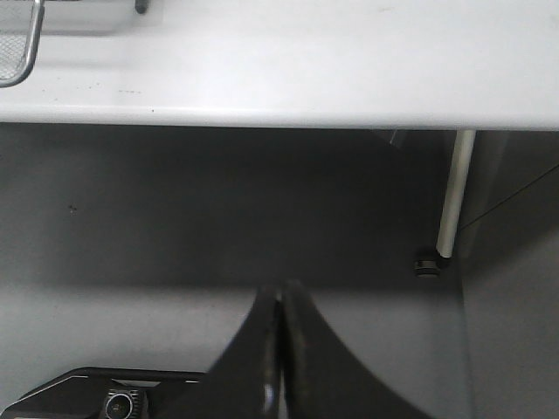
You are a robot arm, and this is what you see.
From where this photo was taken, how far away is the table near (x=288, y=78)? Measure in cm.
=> 41.2
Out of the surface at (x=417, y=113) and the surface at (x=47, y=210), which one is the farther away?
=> surface at (x=47, y=210)
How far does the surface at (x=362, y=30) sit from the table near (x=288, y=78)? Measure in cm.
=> 9.4
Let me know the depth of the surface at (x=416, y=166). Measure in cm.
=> 116.1
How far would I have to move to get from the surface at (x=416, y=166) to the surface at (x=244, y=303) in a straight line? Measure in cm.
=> 58.0
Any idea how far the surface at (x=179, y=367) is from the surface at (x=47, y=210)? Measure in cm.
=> 53.2
